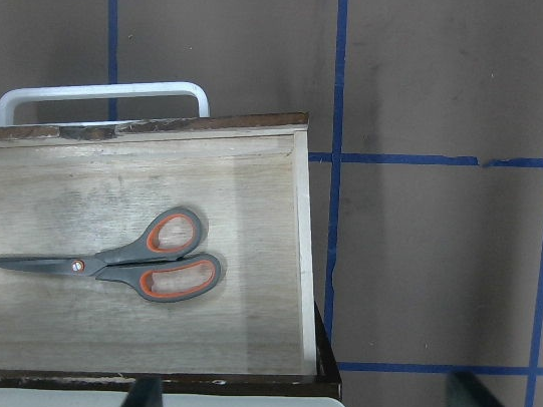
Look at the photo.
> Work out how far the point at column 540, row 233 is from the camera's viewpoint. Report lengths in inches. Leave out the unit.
20.4
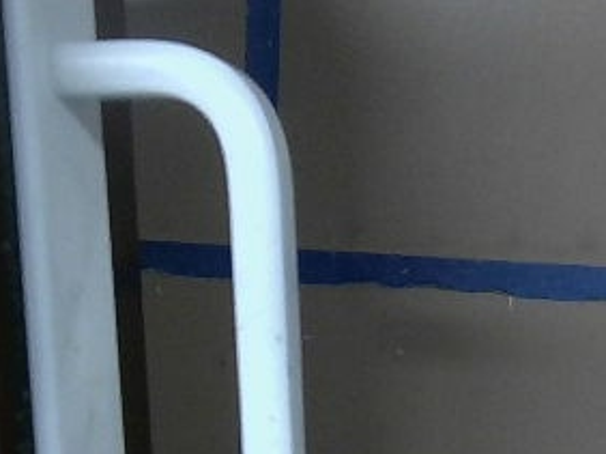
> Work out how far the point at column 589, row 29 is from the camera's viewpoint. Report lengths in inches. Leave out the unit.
10.2
